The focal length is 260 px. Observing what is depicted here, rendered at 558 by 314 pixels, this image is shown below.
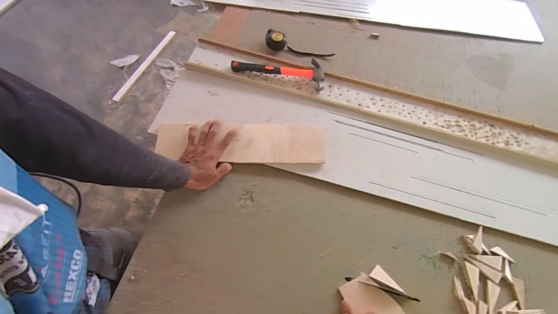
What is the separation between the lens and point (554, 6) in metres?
0.958

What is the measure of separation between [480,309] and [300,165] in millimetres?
476

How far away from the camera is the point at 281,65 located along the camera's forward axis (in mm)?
754

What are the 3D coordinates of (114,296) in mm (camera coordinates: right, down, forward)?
(-317, 268, 499)

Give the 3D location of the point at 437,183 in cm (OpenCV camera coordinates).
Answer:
(39.5, 6.6, 64.7)

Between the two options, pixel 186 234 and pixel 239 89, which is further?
pixel 239 89

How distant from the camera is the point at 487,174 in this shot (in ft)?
2.172

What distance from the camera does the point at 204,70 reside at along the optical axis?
73.3cm

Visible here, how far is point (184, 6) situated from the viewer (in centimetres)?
198.5

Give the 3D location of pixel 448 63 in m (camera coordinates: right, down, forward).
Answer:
(0.539, -0.296, 0.827)

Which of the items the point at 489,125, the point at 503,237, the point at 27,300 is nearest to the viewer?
the point at 27,300

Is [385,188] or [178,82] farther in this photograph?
[178,82]

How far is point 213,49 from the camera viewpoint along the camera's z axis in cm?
77.1

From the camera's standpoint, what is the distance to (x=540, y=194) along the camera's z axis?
64.4 centimetres

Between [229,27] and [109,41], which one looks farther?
[109,41]

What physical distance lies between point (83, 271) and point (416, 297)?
2.011 feet

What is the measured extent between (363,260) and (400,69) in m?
0.588

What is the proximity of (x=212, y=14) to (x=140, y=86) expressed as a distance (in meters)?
0.803

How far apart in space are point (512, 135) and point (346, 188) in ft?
1.612

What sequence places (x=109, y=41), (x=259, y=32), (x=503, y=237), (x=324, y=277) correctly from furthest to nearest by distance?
(x=109, y=41)
(x=259, y=32)
(x=503, y=237)
(x=324, y=277)

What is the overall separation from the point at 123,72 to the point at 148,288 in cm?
159.2

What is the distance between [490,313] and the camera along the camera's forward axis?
1.740 ft

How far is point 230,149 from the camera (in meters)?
0.640
